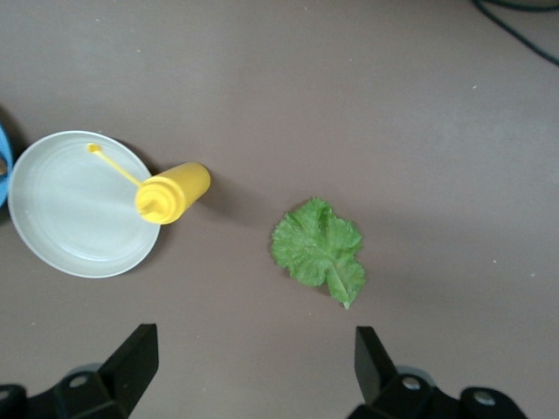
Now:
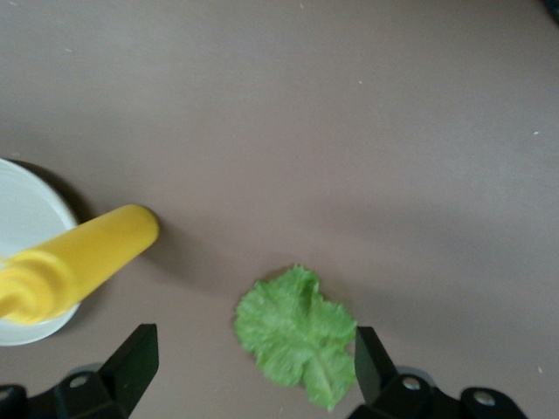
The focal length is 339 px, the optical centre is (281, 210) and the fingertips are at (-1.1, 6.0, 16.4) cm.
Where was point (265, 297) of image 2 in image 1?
[292, 224]
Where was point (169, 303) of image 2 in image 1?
[220, 237]
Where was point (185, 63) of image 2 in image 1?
[224, 53]
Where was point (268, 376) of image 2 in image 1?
[300, 281]
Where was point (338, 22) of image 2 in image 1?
[332, 18]
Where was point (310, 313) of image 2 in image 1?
[327, 232]
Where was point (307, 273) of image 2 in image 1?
[323, 203]
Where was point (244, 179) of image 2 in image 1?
[271, 136]
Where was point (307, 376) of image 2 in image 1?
[328, 279]
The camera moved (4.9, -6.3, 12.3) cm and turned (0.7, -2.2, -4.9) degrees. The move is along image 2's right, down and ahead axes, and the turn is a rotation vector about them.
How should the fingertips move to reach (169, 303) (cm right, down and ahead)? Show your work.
Same point in image 1: (220, 237)
Lens distortion: small
Without the rotation = (220, 237) rotated by (-0.7, 2.2, 4.9) degrees = (231, 236)
Disparity in y = 236 - 303 = -67 px
Pixels from centre = 236 - 210 = 26 px
Depth = (focal length * move down - pixels from centre * move ahead) / disparity = (339 * (-6.3) - 26 * 12.3) / (-67) = (-2135.7 - 319.8) / (-67) = -2455.5 / (-67) = 36.6 cm
Right of the camera ~ -12.3 cm
Down from the camera ~ 10.1 cm
Offset = (right, down, depth) - fingertips = (-12.3, 10.1, 36.6) - (-1.1, 6.0, 16.4) = (-11.2, 4.1, 20.2) cm
If I closed now, would that point be between the fingertips? no
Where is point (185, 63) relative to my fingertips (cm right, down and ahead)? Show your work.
Same point in image 1: (224, 53)
Lens distortion: small
Without the rotation = (224, 53) rotated by (-0.7, 2.2, 4.9) degrees = (251, 55)
Disparity in x = 251 - 185 = 66 px
Pixels from centre = 251 - 281 = -30 px
Depth = (focal length * move right - pixels from centre * move ahead) / disparity = (339 * 4.9 - (-30) * 12.3) / 66 = (1661.1 - (-369)) / 66 = 2030.1 / 66 = 30.8 cm
Right of the camera ~ -8.8 cm
Down from the camera ~ -13.5 cm
Offset = (right, down, depth) - fingertips = (-8.8, -13.5, 30.8) - (-1.1, 6.0, 16.4) = (-7.7, -19.5, 14.4) cm
If I closed now, would that point be between the fingertips? no
